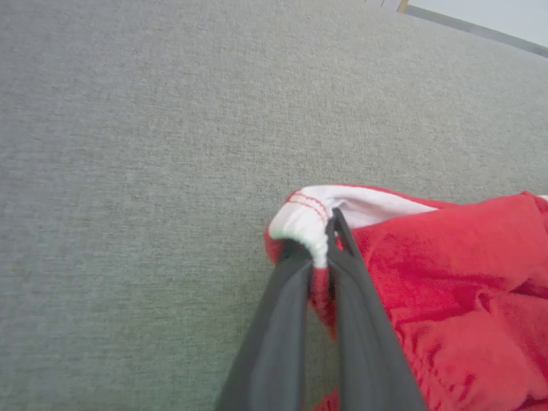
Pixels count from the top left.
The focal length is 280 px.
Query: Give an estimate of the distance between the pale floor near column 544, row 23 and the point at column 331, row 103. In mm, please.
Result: 1263mm
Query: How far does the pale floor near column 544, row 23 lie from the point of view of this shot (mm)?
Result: 813mm
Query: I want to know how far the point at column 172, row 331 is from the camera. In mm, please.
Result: 121mm
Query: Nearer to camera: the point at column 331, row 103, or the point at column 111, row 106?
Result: the point at column 111, row 106
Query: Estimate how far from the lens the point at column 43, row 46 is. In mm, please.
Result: 167mm
